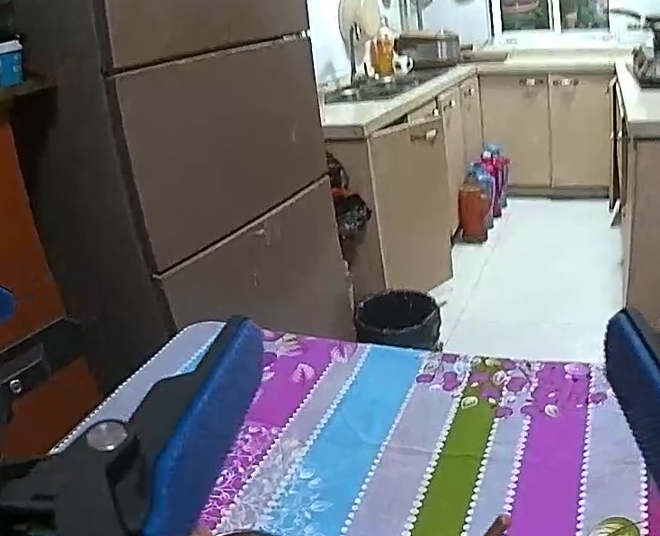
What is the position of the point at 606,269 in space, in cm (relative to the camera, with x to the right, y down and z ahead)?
(116.6, 3.1, 214.4)

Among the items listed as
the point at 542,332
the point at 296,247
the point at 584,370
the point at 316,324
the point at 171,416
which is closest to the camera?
the point at 171,416

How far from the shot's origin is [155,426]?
93 millimetres

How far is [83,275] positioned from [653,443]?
1177 millimetres

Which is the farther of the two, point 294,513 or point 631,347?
point 294,513

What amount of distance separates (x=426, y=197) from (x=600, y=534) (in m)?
1.672

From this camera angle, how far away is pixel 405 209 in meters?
1.905

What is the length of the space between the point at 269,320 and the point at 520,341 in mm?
1032

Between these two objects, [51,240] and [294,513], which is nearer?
[294,513]

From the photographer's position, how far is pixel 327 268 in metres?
1.386

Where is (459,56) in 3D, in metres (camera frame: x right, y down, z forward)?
(0.731, -1.218, 2.952)

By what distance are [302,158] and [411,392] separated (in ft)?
2.474

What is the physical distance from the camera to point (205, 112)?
3.182 ft

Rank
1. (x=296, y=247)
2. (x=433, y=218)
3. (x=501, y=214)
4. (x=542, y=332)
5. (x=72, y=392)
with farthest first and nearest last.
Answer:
(x=501, y=214) → (x=433, y=218) → (x=542, y=332) → (x=296, y=247) → (x=72, y=392)

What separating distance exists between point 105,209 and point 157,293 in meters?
0.179

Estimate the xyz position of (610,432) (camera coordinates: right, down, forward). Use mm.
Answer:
(268, 174, 483)

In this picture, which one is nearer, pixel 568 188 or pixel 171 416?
pixel 171 416

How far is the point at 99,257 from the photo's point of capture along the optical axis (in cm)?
103.5

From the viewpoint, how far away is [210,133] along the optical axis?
0.990 metres

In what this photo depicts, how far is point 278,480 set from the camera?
524 mm

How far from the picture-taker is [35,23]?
2.925 feet

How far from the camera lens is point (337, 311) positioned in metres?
1.451

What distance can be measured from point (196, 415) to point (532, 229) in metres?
2.732
